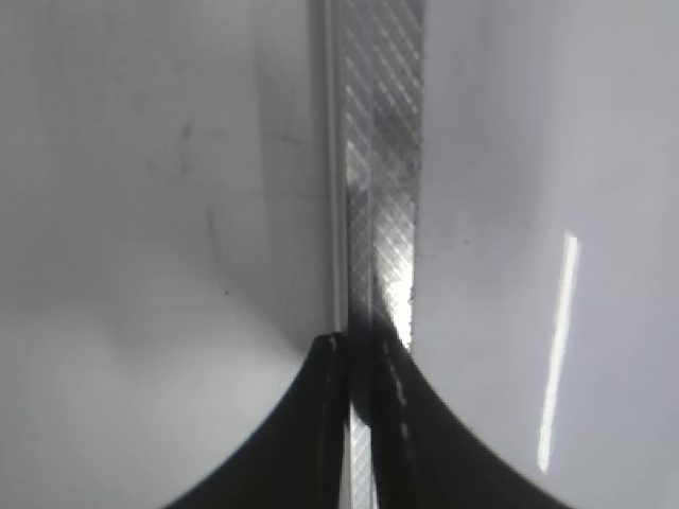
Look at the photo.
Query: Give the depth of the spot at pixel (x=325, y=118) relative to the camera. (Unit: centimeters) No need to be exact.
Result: 10
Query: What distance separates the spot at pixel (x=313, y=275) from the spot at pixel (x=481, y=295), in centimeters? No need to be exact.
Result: 4
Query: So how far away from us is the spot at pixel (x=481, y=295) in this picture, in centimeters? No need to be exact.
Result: 13
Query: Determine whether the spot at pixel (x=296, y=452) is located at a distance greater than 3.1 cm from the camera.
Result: Yes.
